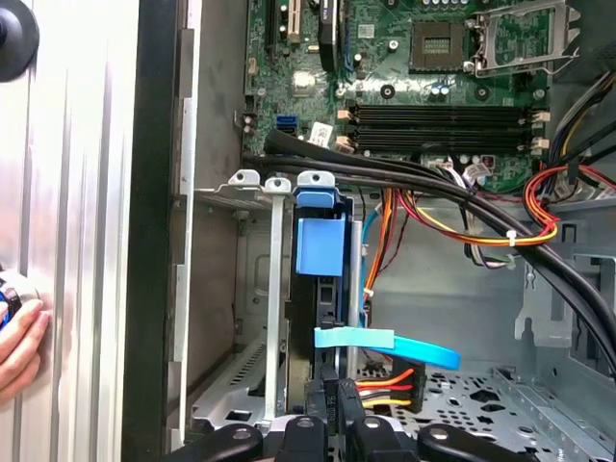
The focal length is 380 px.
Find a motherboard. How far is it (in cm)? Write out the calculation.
Location: (360, 77)
Opposite edges: (245, 85), (548, 98)
Span in the image = √((548 - 245)² + (98 - 85)²) = 303 px
Real span ≈ 24.6 cm
Depth = focal length × real span / span in the image = 380 × 24.6 / 303 = 30.9 cm
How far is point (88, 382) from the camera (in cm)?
36.1
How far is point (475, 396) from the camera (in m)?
0.272
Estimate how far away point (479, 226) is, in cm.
25.8
